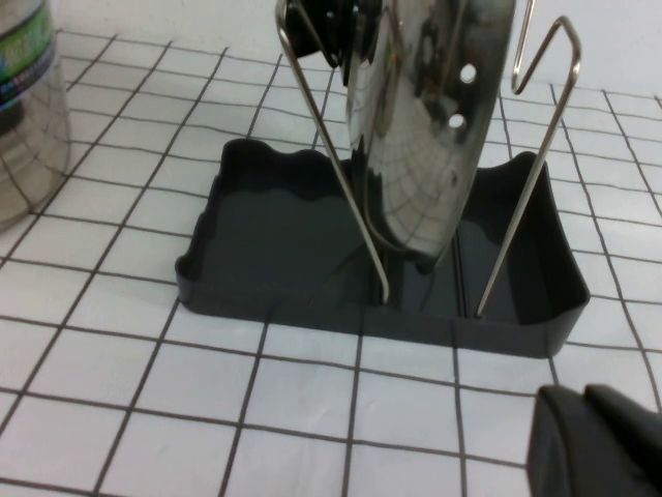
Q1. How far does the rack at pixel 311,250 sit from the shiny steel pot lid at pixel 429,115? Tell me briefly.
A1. ~0.172 meters

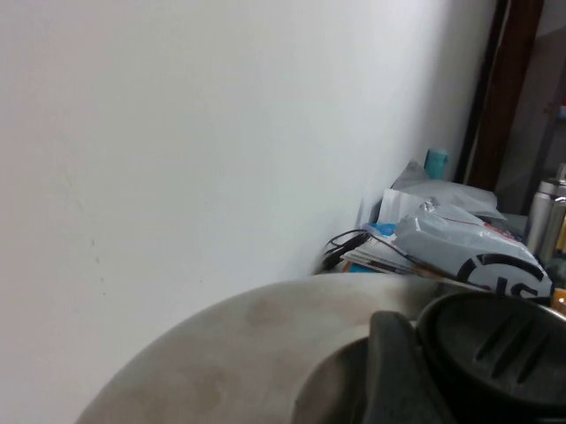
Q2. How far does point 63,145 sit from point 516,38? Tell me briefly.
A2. ~1.367 meters

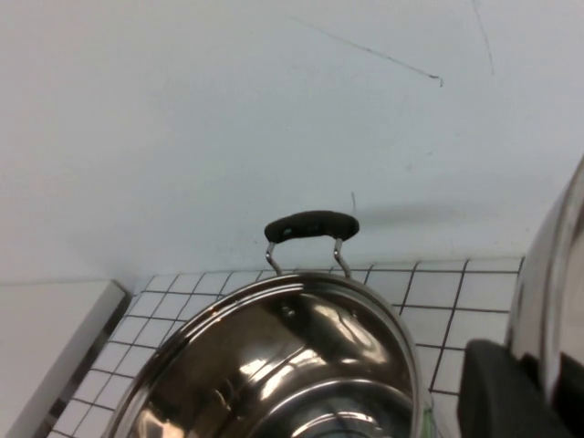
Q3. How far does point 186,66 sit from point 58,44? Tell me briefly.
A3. ~0.122 meters

